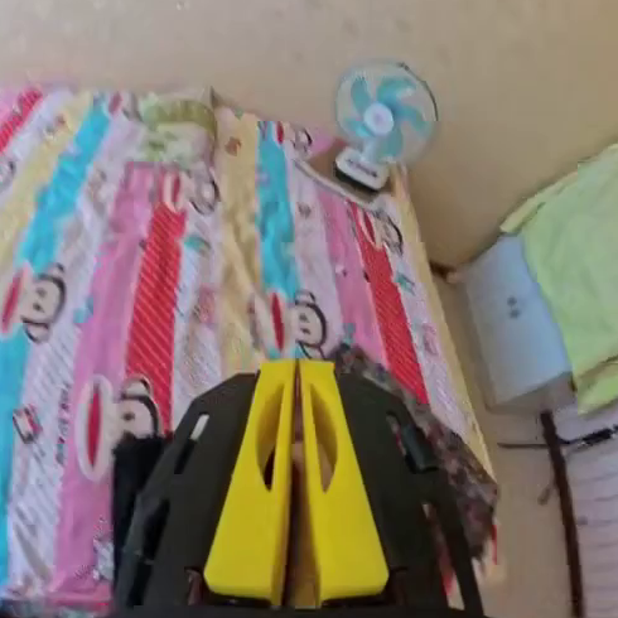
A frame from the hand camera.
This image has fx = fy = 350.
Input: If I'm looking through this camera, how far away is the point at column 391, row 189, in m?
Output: 1.417 m
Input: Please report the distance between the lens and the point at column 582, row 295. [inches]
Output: 59.8 in
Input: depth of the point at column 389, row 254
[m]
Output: 1.209 m
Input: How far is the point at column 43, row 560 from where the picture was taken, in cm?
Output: 40.4 cm
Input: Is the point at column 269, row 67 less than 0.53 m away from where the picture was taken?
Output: No
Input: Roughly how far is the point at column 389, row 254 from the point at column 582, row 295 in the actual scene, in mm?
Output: 1159 mm
